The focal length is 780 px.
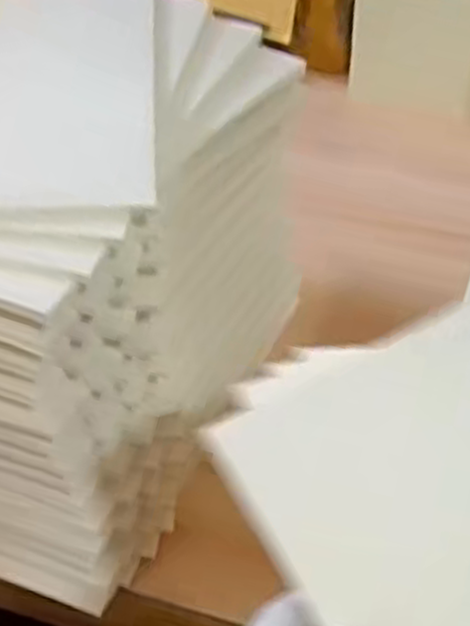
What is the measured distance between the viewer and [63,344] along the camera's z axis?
39.9cm

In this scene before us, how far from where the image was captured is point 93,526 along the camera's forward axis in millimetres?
474

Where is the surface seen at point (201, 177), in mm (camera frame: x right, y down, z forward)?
(-20, -83, 486)

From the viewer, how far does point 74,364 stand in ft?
1.36

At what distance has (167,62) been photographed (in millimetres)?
536

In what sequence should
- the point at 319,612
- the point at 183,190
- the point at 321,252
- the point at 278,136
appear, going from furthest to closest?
the point at 321,252, the point at 278,136, the point at 183,190, the point at 319,612

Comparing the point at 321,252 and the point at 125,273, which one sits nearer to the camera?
the point at 125,273

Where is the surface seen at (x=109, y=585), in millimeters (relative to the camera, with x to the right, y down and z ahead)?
(-81, 179, 513)

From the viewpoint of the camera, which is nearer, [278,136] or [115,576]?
[115,576]

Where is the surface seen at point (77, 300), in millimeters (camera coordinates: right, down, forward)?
(-76, -6, 387)

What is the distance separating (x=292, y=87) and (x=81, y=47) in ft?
0.62

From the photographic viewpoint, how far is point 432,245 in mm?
796

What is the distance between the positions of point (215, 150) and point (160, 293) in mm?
99

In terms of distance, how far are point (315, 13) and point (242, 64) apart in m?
0.62

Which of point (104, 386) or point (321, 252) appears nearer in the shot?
point (104, 386)

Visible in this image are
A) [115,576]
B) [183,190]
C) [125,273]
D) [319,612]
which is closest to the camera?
[319,612]

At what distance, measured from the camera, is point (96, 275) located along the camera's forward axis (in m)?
0.39

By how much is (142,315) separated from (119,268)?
0.05 metres

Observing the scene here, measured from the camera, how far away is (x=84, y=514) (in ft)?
1.54

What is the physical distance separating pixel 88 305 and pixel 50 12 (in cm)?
35.9

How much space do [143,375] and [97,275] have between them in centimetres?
9.7

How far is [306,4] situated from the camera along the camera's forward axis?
3.680 feet

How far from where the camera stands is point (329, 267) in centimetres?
78.2
